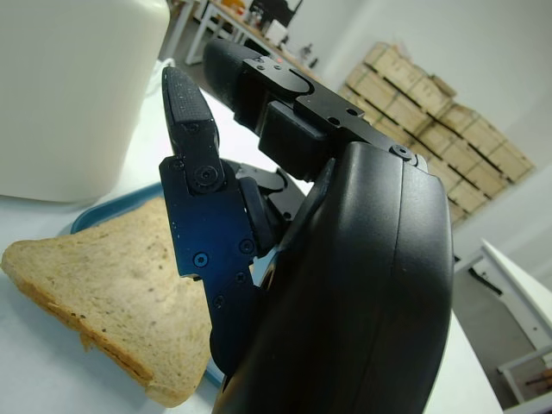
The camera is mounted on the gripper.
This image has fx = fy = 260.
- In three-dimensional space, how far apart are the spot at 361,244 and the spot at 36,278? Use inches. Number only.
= 7.5
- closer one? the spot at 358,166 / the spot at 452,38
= spot at 358,166
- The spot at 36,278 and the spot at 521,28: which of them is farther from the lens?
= spot at 521,28
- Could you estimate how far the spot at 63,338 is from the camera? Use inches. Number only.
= 6.2
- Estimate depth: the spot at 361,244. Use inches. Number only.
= 2.2
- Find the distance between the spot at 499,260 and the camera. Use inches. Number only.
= 44.9
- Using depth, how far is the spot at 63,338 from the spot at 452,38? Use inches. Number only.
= 145.4
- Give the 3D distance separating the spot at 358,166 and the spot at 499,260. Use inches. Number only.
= 59.2
